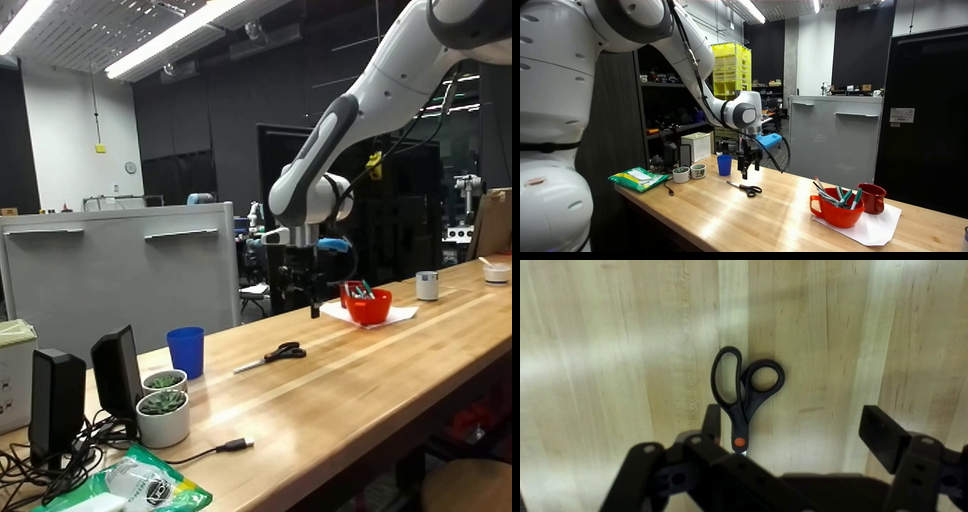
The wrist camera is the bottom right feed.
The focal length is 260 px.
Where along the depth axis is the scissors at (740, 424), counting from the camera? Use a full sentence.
As far as I can tell, the scissors at (740, 424) are 27.1 centimetres from the camera.
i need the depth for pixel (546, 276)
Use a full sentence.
The image puts pixel (546, 276) at a depth of 23.9 centimetres.
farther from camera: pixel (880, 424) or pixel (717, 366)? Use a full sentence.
Between pixel (880, 424) and pixel (717, 366), the object deeper in the scene is pixel (717, 366).
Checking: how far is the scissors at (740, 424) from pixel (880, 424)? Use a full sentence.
The 3D distance between the scissors at (740, 424) and pixel (880, 424) comes to 15.5 centimetres.
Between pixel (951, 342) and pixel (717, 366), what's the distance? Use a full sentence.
The direct distance between pixel (951, 342) and pixel (717, 366) works out to 22.3 centimetres.
